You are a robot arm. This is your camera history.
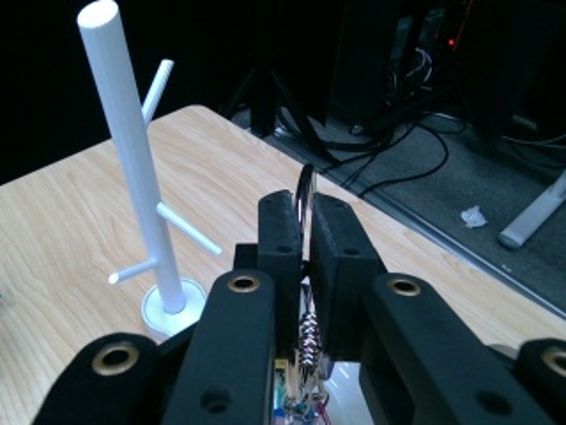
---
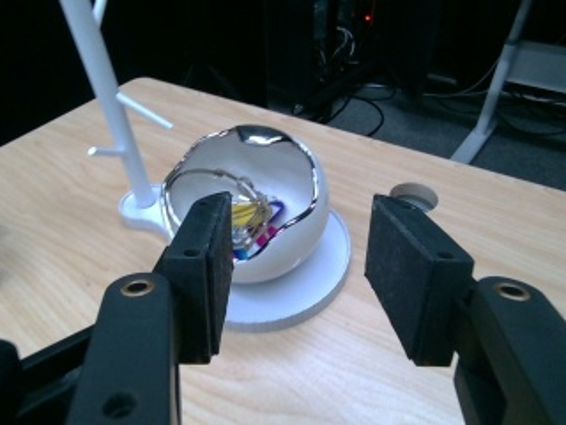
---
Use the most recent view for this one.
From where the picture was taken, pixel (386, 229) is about 0.10 meters away.
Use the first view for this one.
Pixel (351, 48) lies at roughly 1.46 meters from the camera.
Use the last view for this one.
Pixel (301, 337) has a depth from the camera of 0.30 meters.
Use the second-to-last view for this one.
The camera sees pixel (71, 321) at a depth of 0.35 meters.
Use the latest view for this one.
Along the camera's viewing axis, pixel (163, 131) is 0.55 meters out.
